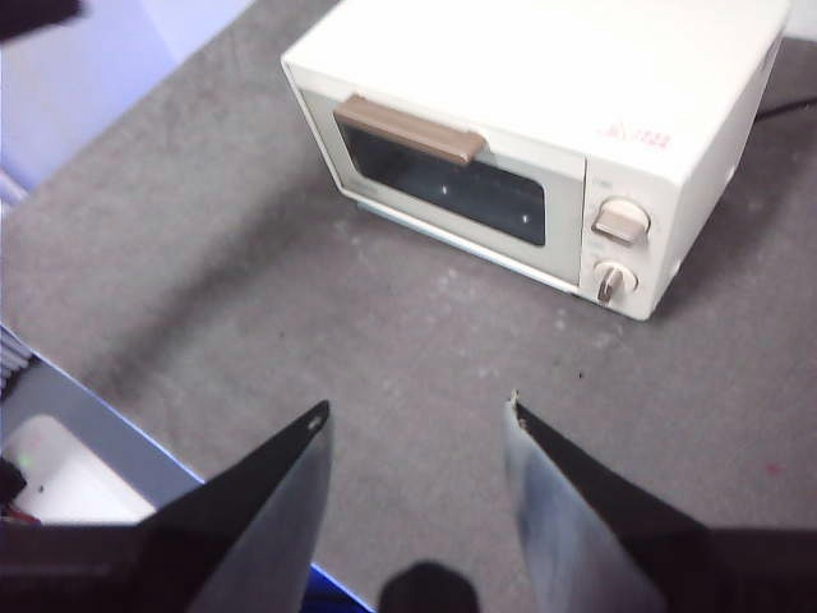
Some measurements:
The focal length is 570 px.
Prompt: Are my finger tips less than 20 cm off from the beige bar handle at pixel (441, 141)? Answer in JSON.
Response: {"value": false}

